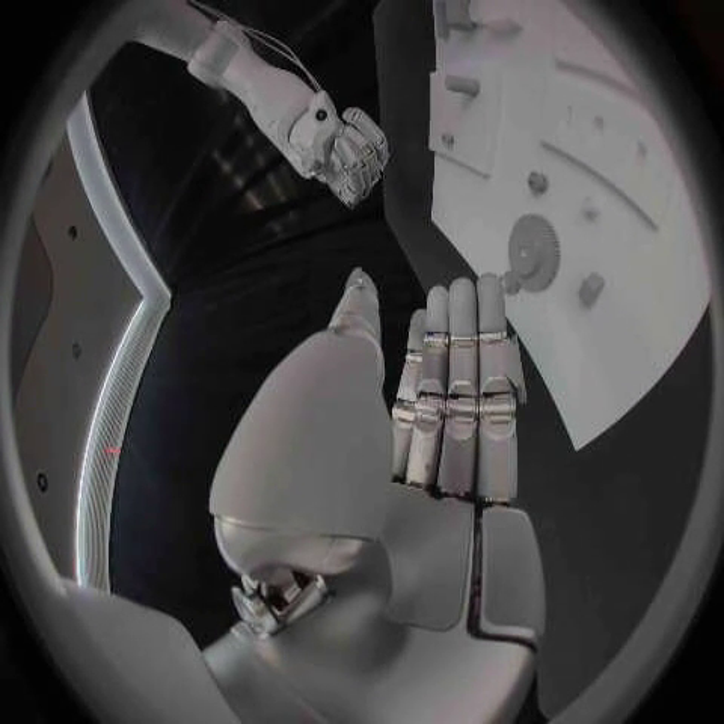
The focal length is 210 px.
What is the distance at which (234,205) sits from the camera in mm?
997

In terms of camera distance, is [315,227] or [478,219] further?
[315,227]

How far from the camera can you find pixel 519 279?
0.169 metres

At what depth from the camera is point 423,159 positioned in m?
0.331

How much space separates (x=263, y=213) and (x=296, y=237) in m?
0.294

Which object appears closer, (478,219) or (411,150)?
(478,219)

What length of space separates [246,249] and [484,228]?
5.162ft

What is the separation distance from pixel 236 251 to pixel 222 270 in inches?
7.39

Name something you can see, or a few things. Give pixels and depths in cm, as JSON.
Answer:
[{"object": "gear", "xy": [531, 246], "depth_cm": 14.1}]

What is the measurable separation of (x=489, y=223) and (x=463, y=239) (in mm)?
73

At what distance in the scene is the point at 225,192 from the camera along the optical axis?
90.3cm

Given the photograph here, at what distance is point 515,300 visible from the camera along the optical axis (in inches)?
7.86

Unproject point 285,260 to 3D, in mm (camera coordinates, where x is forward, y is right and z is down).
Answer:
(1319, -559, -580)

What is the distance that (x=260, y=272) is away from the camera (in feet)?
4.230

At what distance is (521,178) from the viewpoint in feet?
0.449

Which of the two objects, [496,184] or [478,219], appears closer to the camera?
[496,184]

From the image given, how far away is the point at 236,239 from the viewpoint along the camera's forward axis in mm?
1181

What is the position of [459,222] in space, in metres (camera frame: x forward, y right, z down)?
(0.278, 0.147, -0.178)
